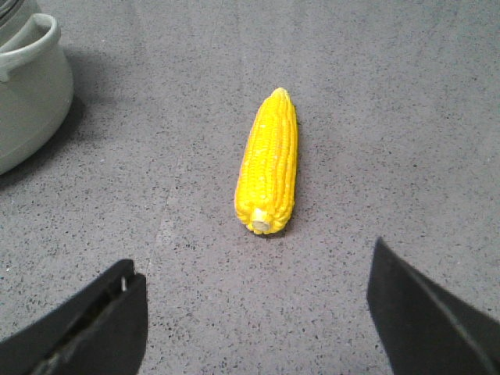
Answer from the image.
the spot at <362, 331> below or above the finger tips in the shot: below
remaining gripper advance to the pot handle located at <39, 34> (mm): 276
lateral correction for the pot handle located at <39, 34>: left
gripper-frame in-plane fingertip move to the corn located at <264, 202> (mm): right by 9, then down by 54
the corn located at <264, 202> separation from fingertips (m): 0.19
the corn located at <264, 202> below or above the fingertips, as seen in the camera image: above
